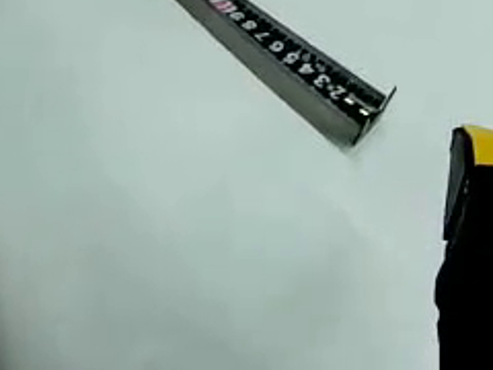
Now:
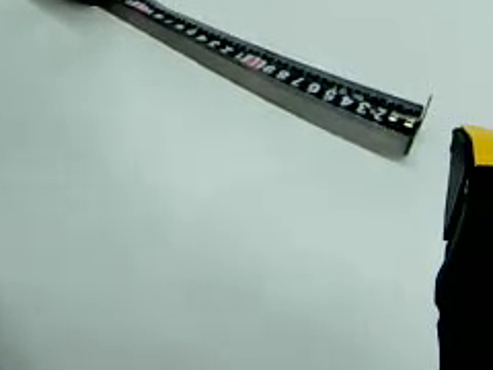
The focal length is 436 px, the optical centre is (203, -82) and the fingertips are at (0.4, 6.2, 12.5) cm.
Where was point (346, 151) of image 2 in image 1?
[292, 122]
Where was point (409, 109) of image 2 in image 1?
[369, 96]
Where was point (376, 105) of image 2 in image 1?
[337, 82]
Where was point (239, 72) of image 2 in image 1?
[207, 13]
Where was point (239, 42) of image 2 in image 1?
out of view
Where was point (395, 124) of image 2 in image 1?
[350, 107]
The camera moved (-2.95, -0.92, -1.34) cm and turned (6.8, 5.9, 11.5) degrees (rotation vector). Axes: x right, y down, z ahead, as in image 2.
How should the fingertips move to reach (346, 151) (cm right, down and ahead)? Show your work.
Same point in image 1: (292, 122)
Lens distortion: too large to triangulate
Depth by eye ~ 19.0 cm
Right of the camera ~ 7.2 cm
Down from the camera ~ 11.8 cm
From the fingertips = (right, down, depth) - fingertips = (7.2, 11.8, 19.0) - (0.4, 6.2, 12.5) = (6.8, 5.6, 6.5) cm
If I closed now, would that point be between the fingertips? no
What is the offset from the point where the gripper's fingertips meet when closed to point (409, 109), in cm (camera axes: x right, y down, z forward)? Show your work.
Same point in image 1: (369, 96)
Lens distortion: too large to triangulate
Depth by eye ~ 18.8 cm
Right of the camera ~ 10.4 cm
Down from the camera ~ 9.7 cm
From the fingertips = (right, down, depth) - fingertips = (10.4, 9.7, 18.8) - (0.4, 6.2, 12.5) = (10.0, 3.5, 6.3) cm
If I closed now, would that point be between the fingertips? no
